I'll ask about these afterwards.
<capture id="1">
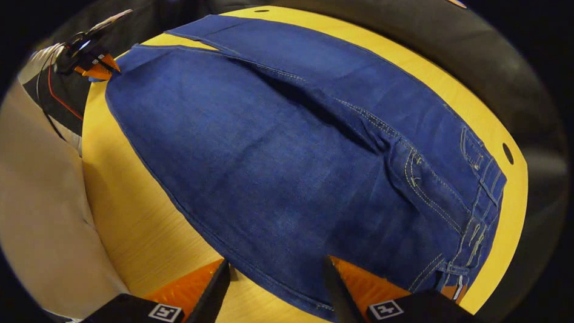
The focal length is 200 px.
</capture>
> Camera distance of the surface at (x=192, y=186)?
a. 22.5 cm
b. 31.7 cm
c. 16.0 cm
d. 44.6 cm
c
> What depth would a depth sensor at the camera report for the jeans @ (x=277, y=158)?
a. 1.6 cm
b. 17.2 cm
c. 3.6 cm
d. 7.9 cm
b
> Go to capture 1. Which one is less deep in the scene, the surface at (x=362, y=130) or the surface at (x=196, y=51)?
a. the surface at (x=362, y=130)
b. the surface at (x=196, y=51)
a
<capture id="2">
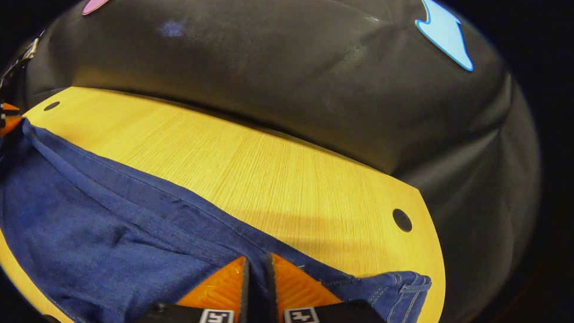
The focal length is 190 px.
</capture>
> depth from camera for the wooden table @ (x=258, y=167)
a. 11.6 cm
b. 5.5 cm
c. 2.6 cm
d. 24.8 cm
d
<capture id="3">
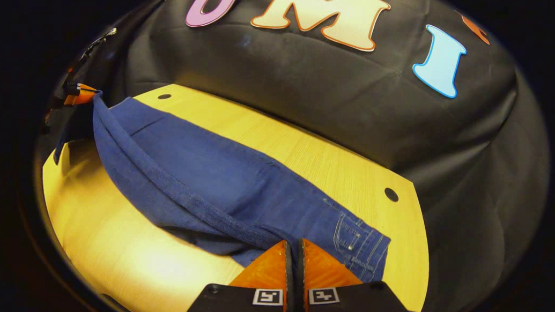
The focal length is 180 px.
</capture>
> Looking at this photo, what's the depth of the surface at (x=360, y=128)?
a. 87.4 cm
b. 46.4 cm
b
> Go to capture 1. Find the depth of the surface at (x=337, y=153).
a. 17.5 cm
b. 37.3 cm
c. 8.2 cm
a
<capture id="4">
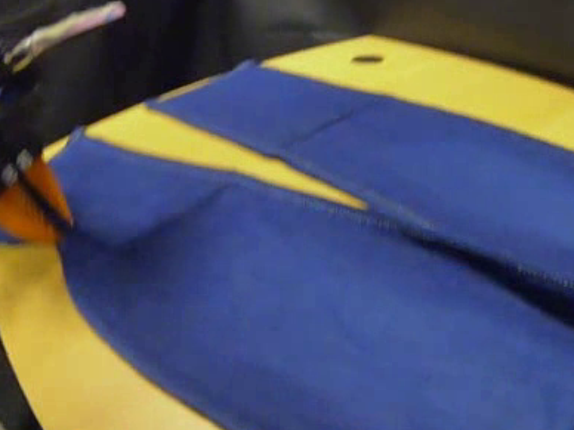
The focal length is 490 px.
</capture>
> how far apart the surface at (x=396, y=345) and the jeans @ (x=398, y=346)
0.2 cm
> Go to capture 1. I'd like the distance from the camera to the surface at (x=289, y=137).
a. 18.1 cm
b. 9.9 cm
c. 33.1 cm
a
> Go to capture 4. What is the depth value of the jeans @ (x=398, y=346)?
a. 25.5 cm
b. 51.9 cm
a
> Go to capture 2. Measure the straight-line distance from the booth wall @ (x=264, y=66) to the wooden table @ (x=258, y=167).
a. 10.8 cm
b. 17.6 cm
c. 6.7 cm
b
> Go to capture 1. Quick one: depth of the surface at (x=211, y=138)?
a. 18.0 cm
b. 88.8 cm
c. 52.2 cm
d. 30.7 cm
a
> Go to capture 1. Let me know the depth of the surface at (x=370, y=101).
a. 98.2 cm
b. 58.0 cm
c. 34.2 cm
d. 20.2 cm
d
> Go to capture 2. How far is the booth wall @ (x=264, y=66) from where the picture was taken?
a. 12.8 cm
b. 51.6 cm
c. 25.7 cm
c
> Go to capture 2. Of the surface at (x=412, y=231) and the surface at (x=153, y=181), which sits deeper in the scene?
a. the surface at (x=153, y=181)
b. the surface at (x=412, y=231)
b
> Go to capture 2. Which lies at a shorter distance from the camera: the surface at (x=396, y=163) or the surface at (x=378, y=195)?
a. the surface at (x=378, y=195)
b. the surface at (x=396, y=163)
a
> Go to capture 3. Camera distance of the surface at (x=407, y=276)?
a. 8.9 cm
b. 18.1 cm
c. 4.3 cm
b
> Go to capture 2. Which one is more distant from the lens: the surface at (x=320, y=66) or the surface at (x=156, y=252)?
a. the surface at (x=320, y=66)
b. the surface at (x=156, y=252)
a
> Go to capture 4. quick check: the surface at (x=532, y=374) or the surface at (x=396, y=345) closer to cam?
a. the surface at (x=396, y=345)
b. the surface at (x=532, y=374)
b
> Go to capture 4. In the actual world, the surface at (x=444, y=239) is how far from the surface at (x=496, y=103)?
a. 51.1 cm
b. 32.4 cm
b
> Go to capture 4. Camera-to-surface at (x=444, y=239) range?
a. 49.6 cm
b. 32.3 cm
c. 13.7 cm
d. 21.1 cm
b
